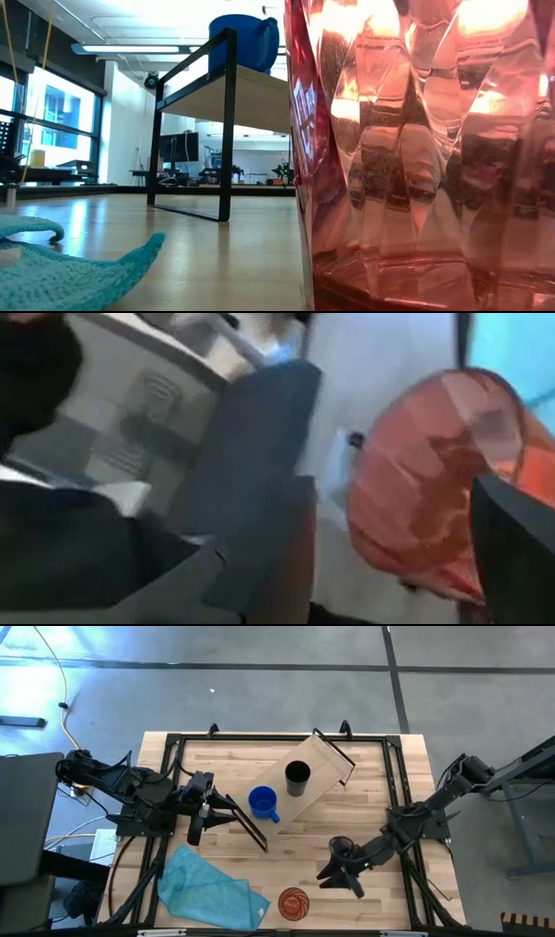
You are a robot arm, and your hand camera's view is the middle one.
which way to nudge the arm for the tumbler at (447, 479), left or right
The answer is right.
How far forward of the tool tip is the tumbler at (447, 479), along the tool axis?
Still 98 millimetres.
